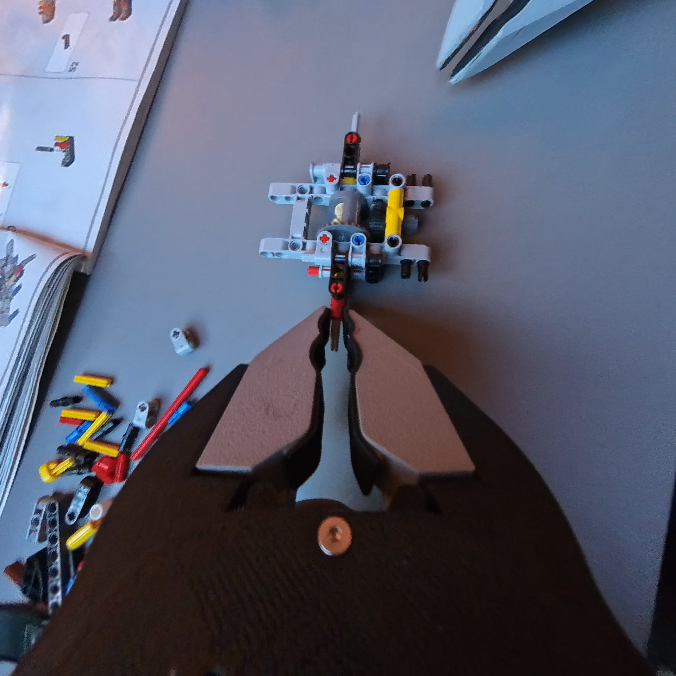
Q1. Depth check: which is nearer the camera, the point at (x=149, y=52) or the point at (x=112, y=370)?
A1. the point at (x=112, y=370)

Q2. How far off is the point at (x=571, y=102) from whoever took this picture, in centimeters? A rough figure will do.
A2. 15 centimetres

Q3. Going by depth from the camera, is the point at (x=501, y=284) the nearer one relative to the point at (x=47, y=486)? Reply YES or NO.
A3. YES

